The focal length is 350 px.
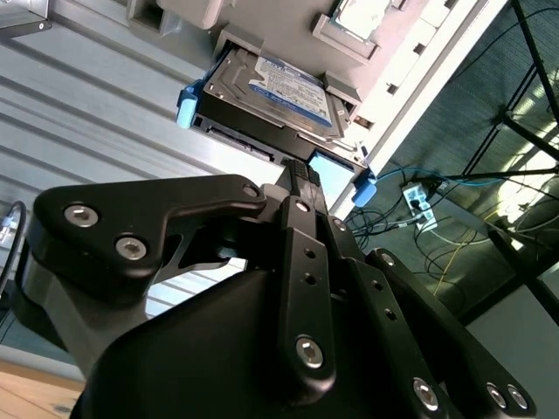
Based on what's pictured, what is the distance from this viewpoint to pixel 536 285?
1.160 m

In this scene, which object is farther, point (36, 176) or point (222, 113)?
point (36, 176)

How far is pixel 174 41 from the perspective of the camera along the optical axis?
0.303 metres

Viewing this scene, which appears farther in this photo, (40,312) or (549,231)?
(549,231)

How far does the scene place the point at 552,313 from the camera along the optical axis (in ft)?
3.520

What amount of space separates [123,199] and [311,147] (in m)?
0.127

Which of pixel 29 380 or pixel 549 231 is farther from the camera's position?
pixel 549 231

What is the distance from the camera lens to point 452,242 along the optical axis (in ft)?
4.829

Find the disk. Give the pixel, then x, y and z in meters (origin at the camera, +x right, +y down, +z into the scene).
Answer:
[229, 79], at (-0.029, -0.075, 0.201)

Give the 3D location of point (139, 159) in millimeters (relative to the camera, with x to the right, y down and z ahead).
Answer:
(-151, -53, 374)

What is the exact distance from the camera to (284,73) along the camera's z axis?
26.7 centimetres

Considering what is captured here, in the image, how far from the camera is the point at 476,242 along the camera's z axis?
146.5 centimetres

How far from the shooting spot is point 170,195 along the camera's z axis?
9.3 centimetres

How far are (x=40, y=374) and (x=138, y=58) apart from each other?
106.0 centimetres

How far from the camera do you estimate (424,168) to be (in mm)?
1289

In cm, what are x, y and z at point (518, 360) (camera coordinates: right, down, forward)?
(100.8, 64.0, 143.5)

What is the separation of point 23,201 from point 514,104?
4.437 ft

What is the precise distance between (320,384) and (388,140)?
327 mm
